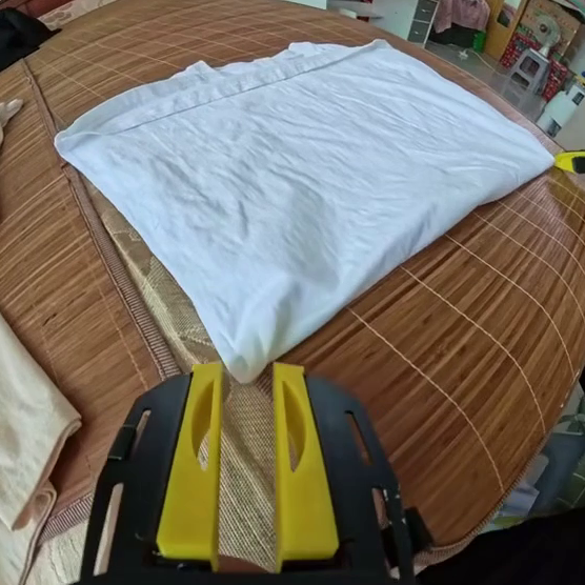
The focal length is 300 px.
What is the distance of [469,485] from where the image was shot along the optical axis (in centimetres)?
14.4

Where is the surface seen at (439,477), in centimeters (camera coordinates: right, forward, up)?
(9.3, 14.4, -10.2)

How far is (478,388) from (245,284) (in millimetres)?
172

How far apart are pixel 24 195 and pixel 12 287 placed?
142 mm

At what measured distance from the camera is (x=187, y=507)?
0.05 m

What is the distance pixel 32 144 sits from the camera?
318 mm

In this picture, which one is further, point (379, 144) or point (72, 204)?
point (379, 144)

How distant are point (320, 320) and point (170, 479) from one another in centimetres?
14.5

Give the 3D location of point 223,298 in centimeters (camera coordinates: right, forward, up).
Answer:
(-4.5, 19.4, -0.3)

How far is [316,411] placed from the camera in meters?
0.09

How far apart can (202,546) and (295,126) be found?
35.8 cm

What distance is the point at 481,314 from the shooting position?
21.2 cm

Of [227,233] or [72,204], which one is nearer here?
[227,233]

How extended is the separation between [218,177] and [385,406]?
22.7cm

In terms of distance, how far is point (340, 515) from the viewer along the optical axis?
58 millimetres

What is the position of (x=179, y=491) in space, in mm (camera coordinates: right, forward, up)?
(-27, 58, -48)

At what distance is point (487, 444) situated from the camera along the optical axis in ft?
0.51

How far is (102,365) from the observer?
182 mm

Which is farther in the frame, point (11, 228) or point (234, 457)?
point (11, 228)

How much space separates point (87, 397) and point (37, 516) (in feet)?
0.33

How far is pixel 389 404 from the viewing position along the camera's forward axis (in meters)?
0.17
